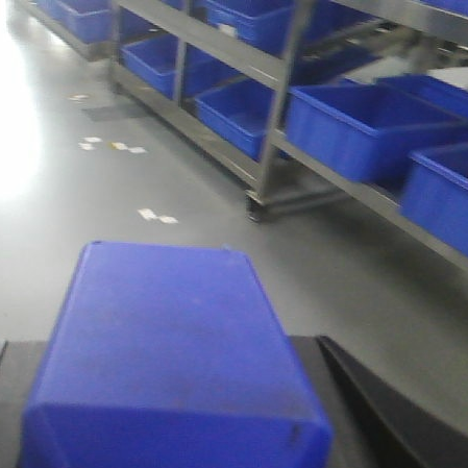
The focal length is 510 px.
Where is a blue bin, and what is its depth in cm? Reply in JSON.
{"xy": [172, 393], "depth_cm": 7.9}
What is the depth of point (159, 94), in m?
2.49
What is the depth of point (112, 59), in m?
2.82
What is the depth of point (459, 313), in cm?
167.2
